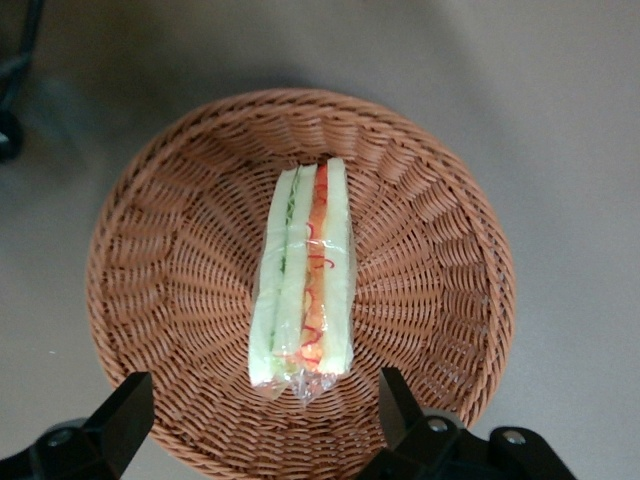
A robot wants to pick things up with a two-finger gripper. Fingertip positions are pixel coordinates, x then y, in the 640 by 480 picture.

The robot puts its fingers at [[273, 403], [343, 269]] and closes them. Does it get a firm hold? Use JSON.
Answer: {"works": false, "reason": "slips"}

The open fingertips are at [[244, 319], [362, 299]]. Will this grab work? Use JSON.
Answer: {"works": true}

